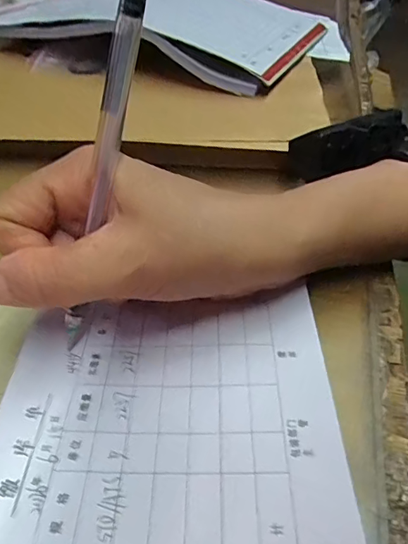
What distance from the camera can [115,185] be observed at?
0.586ft

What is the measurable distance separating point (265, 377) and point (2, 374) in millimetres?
112

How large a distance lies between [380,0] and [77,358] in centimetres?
91.8

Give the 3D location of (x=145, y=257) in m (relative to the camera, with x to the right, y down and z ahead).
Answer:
(-0.022, -0.005, 0.176)

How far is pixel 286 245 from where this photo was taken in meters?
0.197

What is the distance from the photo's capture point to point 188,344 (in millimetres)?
208

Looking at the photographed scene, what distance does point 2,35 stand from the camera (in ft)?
1.406

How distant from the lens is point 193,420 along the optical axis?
179 mm

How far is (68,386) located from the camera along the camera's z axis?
19.0 centimetres

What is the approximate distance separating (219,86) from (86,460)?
0.307m

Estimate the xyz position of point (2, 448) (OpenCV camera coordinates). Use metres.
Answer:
(-0.074, 0.065, 0.169)

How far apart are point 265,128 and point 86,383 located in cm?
25.4

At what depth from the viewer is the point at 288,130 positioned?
361 millimetres

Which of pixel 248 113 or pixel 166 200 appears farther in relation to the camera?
pixel 248 113

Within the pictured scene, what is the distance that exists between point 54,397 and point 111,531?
0.059 meters

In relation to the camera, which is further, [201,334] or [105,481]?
[201,334]

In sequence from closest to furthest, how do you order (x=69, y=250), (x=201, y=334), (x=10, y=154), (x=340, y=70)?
(x=69, y=250) → (x=201, y=334) → (x=10, y=154) → (x=340, y=70)

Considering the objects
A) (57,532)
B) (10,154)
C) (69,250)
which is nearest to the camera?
(57,532)

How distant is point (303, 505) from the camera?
0.500 ft

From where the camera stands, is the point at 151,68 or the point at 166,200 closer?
the point at 166,200

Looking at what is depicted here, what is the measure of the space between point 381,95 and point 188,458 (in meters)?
1.311

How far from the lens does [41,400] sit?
7.30 inches

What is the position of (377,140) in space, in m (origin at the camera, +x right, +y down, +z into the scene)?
(0.094, -0.071, 0.261)
